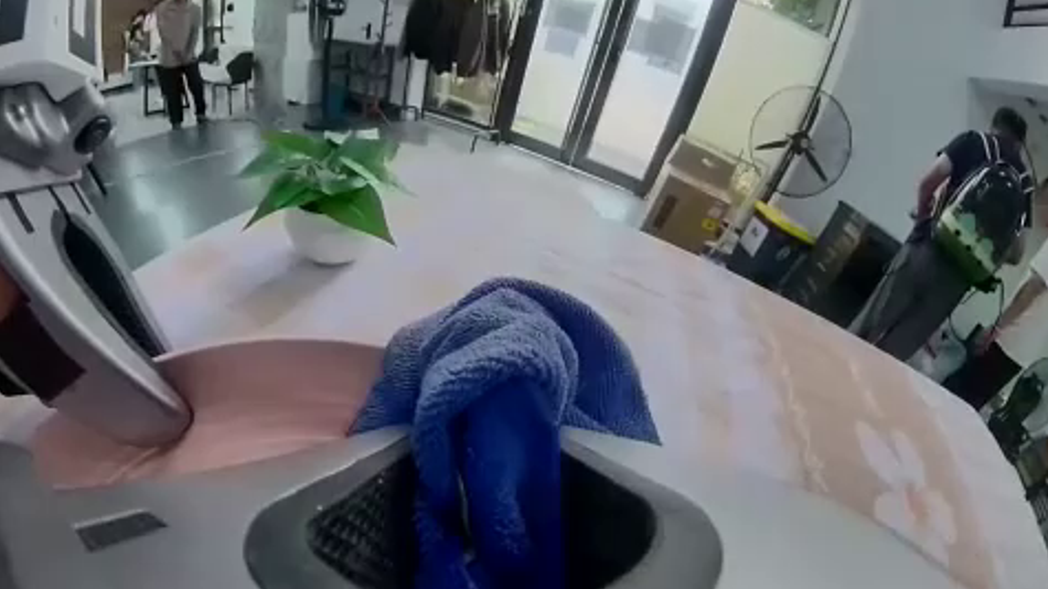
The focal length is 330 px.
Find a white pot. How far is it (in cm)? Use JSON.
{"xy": [325, 241], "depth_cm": 19.8}
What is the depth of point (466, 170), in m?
0.412
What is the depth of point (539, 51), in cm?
280.4
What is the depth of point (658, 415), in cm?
18.1
